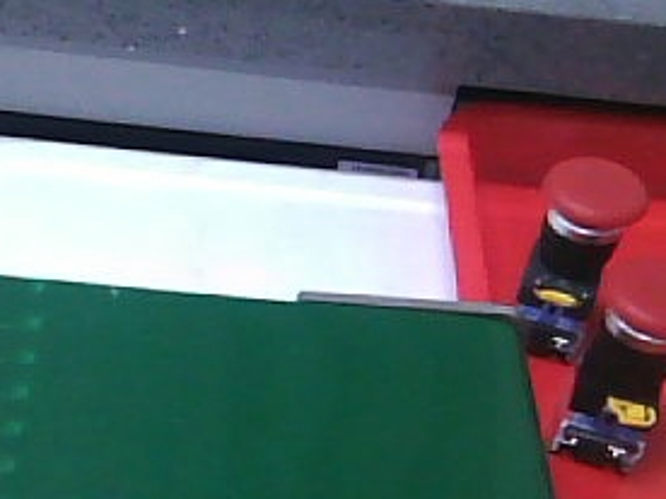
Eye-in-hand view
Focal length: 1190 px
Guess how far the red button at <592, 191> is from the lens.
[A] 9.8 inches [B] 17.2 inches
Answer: [B]
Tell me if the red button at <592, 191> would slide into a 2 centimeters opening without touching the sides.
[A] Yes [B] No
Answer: [B]
